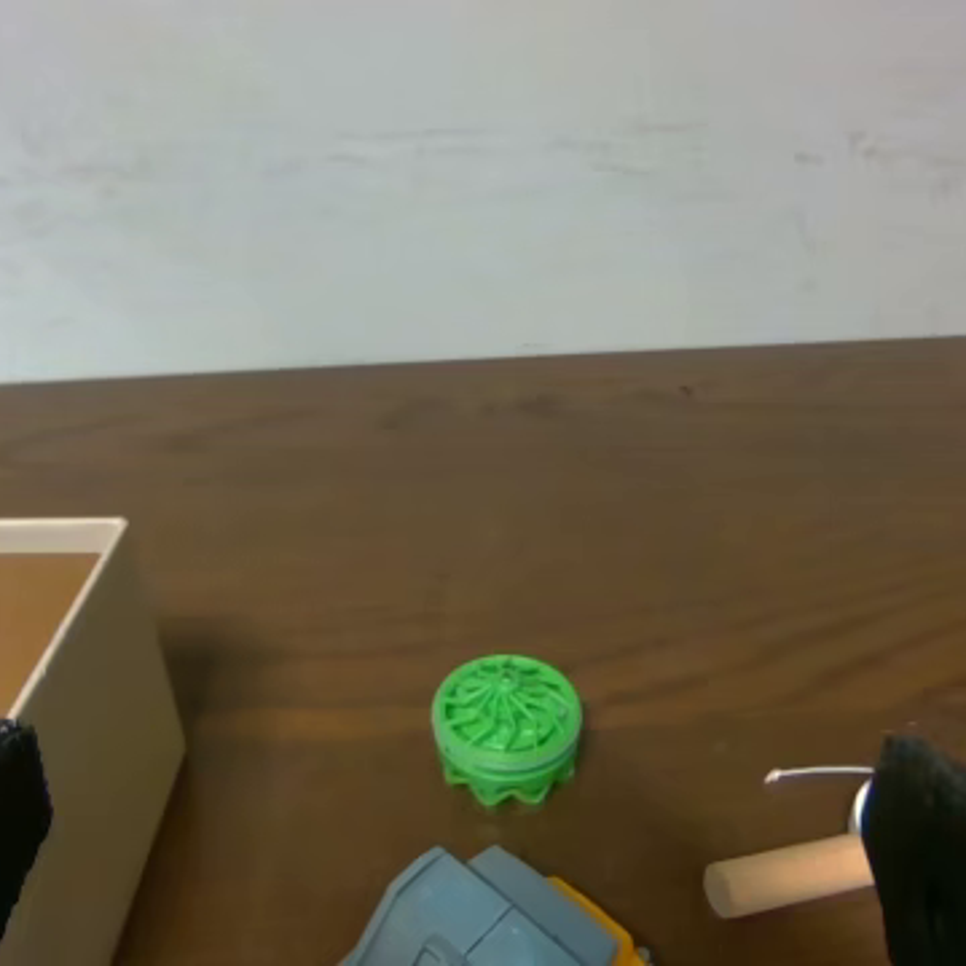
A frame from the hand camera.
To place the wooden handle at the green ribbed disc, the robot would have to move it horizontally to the left in the image.
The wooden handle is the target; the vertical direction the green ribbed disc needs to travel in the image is down.
